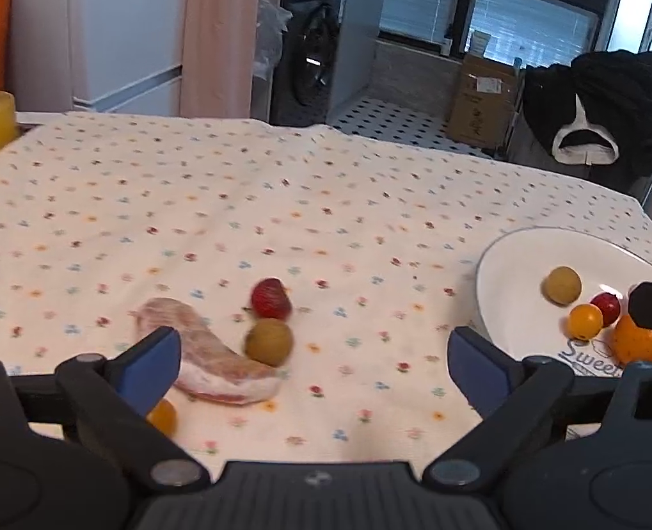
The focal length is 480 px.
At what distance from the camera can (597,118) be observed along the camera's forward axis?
1017 mm

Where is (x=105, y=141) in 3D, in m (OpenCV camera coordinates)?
(-0.216, -0.117, 0.421)

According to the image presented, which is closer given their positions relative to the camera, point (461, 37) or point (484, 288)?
point (484, 288)

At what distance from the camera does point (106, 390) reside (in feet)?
0.271

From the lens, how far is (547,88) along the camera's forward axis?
1.061 meters

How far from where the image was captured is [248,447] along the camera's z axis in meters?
0.214

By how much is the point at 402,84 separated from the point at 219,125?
245.4 cm

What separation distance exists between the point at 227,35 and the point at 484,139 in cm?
167.9

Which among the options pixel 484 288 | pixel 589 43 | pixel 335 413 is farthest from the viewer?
pixel 589 43

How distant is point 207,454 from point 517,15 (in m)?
2.838

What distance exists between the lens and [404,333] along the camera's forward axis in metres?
0.288

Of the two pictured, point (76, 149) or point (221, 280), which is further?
point (76, 149)

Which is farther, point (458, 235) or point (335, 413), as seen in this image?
point (458, 235)

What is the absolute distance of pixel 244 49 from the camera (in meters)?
1.185

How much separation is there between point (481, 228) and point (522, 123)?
37.24 inches

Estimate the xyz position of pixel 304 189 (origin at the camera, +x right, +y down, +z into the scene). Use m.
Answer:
(-0.019, -0.064, 0.405)

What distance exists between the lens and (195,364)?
224mm

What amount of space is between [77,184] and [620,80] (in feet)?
4.003

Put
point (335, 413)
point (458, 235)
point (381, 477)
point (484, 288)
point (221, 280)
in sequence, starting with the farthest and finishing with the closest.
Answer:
point (458, 235) > point (221, 280) > point (484, 288) > point (335, 413) > point (381, 477)

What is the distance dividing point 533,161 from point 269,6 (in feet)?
2.948

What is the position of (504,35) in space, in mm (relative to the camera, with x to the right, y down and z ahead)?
(1055, -1314, 2407)

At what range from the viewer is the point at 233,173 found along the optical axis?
1.339 feet

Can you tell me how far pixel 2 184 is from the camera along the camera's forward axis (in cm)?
31.1
